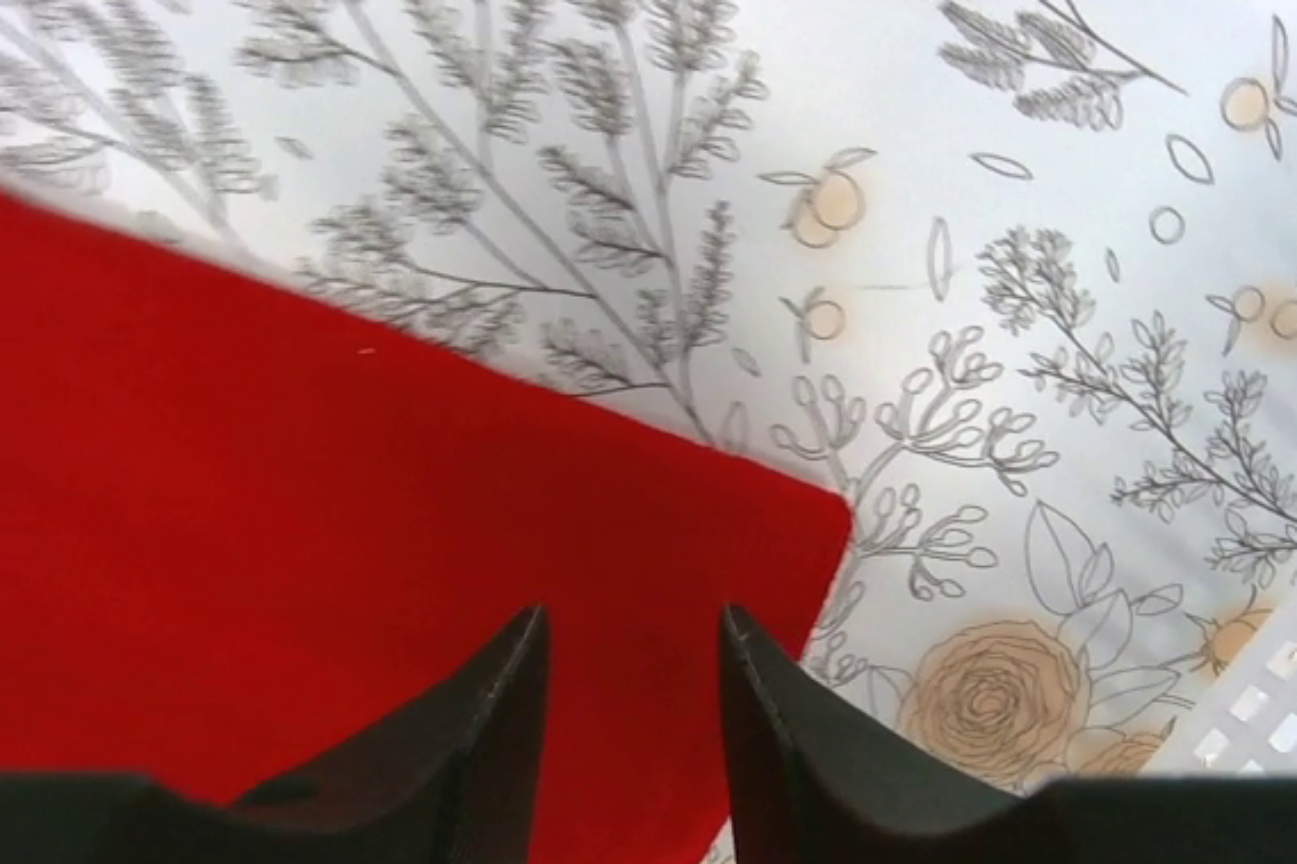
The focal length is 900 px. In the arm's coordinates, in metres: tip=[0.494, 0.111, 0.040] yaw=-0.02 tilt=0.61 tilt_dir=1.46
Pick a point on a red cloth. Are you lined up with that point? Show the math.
Red cloth: pixel (219, 514)
Where the gripper would land if lowered straight down: (623, 572)
Offset right in the image ≈ -0.073 m
Offset up in the image ≈ 0.015 m
Image right, in the arm's axes = (cos(yaw), sin(yaw)) = (cos(-0.02), sin(-0.02)) = (1.000, -0.020)
Image up, in the arm's axes = (-sin(yaw), cos(yaw)) = (0.020, 1.000)
Move = offset right × image right + offset up × image up = -0.073 × (1.000, -0.020) + 0.015 × (0.020, 1.000) = (-0.073, 0.016) m
Goal = tip + move = (0.494, 0.111) + (-0.073, 0.016) = (0.421, 0.127) m
Length of the move = √((-0.073)² + 0.016²) = 0.075 m
Lined up (within 0.02 m)? 0.075 ≥ 0.02, so no
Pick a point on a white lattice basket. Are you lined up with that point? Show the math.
White lattice basket: pixel (1284, 712)
Where the gripper would land if lowered straight down: (623, 572)
Offset right in the image ≈ 0.133 m
Offset up in the image ≈ -0.028 m
Image right, in the arm's axes = (cos(yaw), sin(yaw)) = (cos(-0.02), sin(-0.02)) = (1.000, -0.020)
Image up, in the arm's axes = (-sin(yaw), cos(yaw)) = (0.020, 1.000)
Move = offset right × image right + offset up × image up = 0.133 × (1.000, -0.020) + (-0.028) × (0.020, 1.000) = (0.132, -0.031) m
Goal = tip + move = (0.494, 0.111) + (0.132, -0.031) = (0.626, 0.080) m
Length of the move = √(0.132² + (-0.031)²) = 0.136 m
Lined up (within 0.02 m)? 0.136 ≥ 0.02, so no
